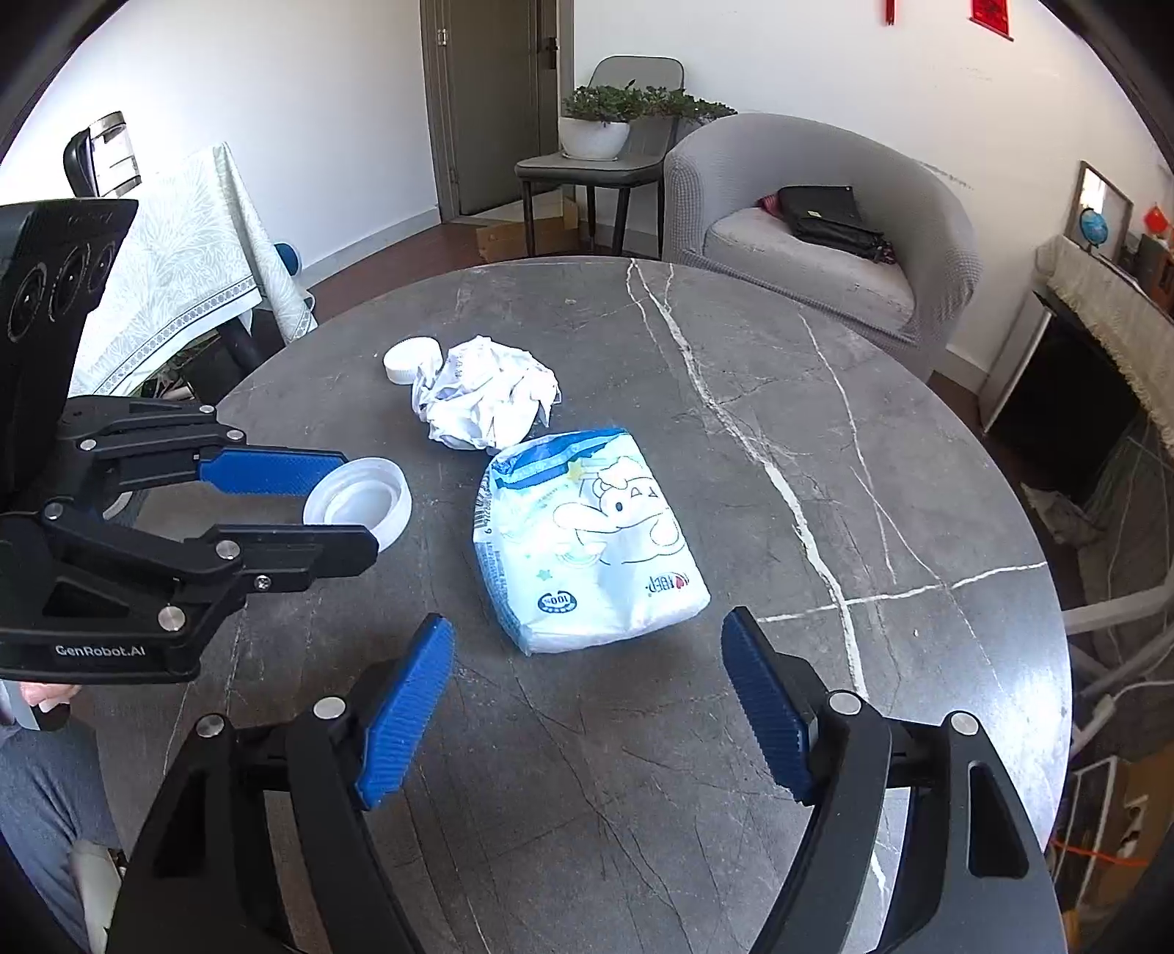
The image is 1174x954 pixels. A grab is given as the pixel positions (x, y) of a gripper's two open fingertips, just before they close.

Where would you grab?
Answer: [[447, 519], [648, 455]]

